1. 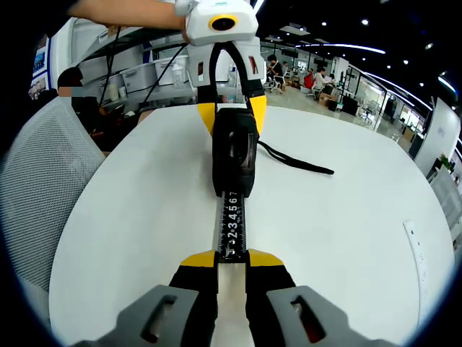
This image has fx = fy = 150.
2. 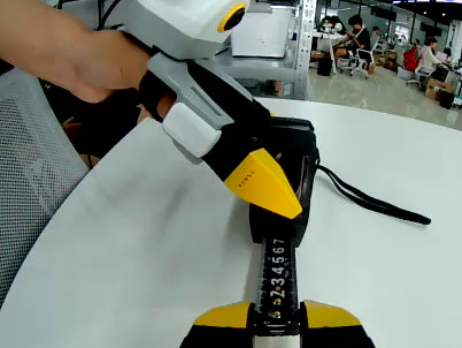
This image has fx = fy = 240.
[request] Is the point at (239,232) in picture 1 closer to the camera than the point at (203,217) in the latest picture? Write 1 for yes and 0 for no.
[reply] 1
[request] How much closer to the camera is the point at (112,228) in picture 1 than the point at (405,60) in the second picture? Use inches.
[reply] 137.8 inches.
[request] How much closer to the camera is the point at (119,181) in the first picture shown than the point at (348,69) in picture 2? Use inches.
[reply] 134.7 inches.
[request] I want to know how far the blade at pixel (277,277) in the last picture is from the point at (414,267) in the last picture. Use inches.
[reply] 5.2 inches.
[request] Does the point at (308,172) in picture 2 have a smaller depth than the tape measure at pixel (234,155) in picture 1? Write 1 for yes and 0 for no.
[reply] 0
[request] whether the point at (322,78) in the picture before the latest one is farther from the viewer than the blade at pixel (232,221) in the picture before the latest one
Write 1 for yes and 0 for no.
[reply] 1
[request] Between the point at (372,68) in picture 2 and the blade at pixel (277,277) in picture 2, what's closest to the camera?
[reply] The blade at pixel (277,277) in picture 2.
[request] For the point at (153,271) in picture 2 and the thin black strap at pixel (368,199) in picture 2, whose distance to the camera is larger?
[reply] The thin black strap at pixel (368,199) in picture 2.
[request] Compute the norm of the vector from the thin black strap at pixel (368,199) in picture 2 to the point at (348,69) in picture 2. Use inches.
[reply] 169.0 inches.
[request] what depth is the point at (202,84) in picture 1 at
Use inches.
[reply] 5.9 inches.
